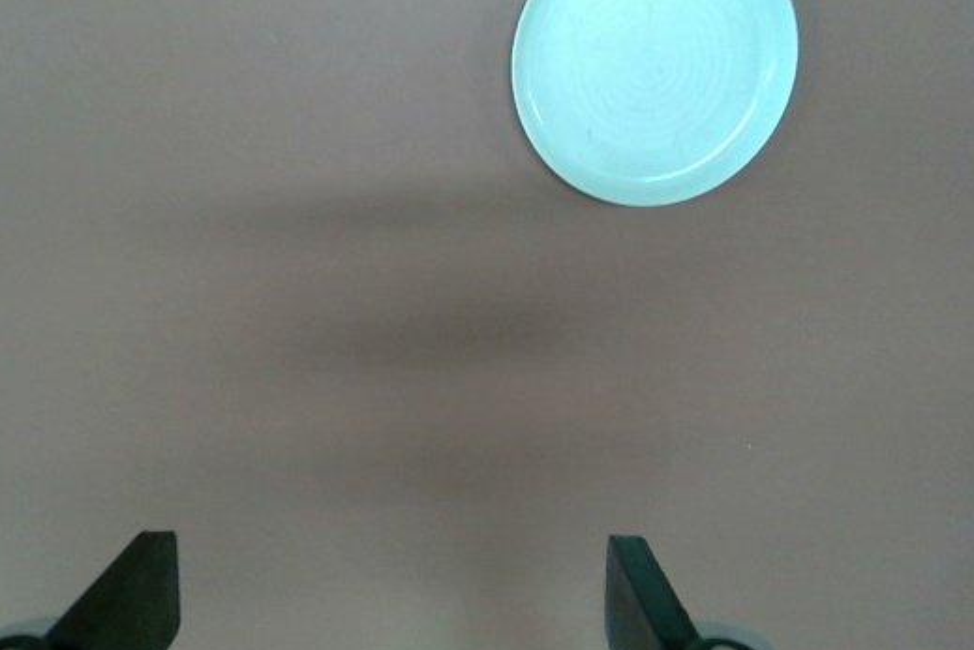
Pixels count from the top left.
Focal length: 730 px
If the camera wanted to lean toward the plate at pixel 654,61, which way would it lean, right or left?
right

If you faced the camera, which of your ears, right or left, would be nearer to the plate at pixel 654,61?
left

